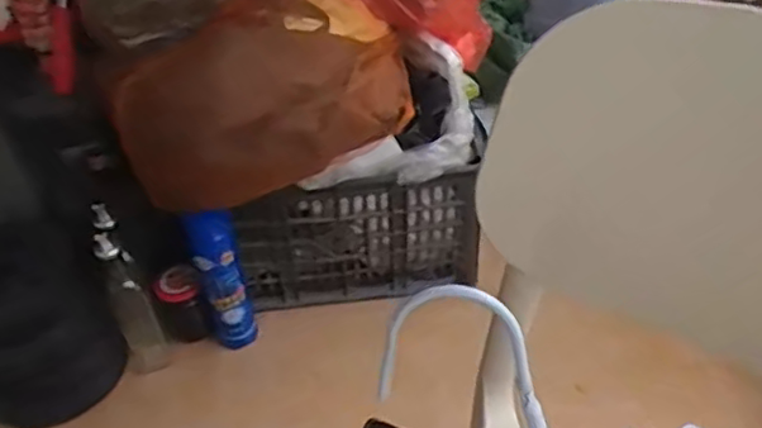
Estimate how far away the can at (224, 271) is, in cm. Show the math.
Edges: (203, 211), (238, 349)
Actual size ~ 19.5 cm
Size in pixels = sqrt((238 - 203)**2 + (349 - 211)**2) = 142 px
Focal length ~ 740 px
Distance = focal length * actual size / size in pixels = 740 * 19.5 / 142 = 101.6 cm
